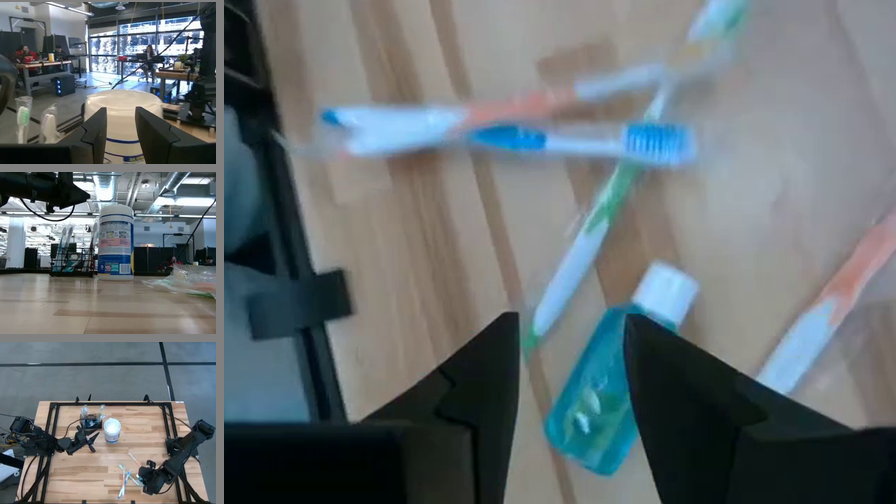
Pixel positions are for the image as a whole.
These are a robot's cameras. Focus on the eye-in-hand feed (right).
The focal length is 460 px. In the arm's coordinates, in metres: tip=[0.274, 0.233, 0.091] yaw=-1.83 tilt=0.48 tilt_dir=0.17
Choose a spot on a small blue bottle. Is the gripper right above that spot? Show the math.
Small blue bottle: pixel (602, 392)
Spot straight below the gripper: (599, 309)
Offset right in the image ~ 0.002 m
Offset up in the image ~ -0.035 m
Image right, in the arm's axes = (cos(yaw), sin(yaw)) = (cos(-1.83), sin(-1.83)) = (-0.256, -0.967)
Image up, in the arm's axes = (-sin(yaw), cos(yaw)) = (0.967, -0.256)
Move = offset right * image right + offset up * image up = 0.002 * (-0.256, -0.967) + (-0.035) * (0.967, -0.256) = (-0.034, 0.007) m
Goal = tip + move = (0.274, 0.233) + (-0.034, 0.007) = (0.240, 0.240) m
Distance to move = sqrt((-0.034)**2 + 0.007**2) = 0.035 m
Lined up (within 0.02 m)? 0.035 >= 0.02, so no
